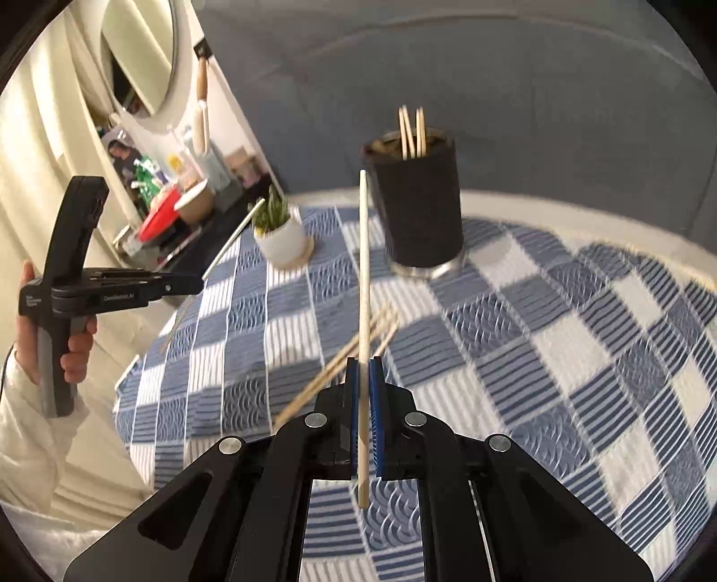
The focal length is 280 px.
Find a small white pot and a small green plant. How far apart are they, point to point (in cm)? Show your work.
Small white pot: pixel (282, 245), depth ≈ 40.4 cm
Small green plant: pixel (272, 215), depth ≈ 38.8 cm
Offset across the image ≈ 4.7 cm
Depth offset = 40.4 - 38.8 = 1.6 cm
Straight-line distance = √(offset across the image² + depth offset²) = √(4.7² + 1.6²) = 5.0 cm
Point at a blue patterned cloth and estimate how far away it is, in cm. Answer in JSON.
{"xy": [581, 350], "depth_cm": 21.7}
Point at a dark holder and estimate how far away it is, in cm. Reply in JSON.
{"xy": [416, 193], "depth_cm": 26.2}
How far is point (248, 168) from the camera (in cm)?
58.1
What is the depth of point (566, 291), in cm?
26.6
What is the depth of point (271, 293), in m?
0.41
